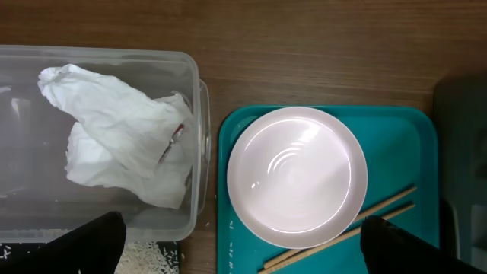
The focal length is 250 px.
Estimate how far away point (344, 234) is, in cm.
34.4
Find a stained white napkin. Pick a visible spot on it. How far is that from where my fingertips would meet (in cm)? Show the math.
Where the fingertips would meet: pixel (242, 225), depth ≈ 9.5 cm
Stained white napkin: pixel (115, 132), depth ≈ 29.0 cm
Ahead = object depth - fingertip depth = 29.0 - 9.5 = 19.5 cm
Right of the fingertips ≈ -15.1 cm
Down from the fingertips ≈ -4.0 cm
Distance = √(ahead² + right² + down²) = √(19.5² + (-15.1)² + (-4.0)²) = 25.0 cm
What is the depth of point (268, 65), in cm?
35.0
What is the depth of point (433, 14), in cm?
36.3
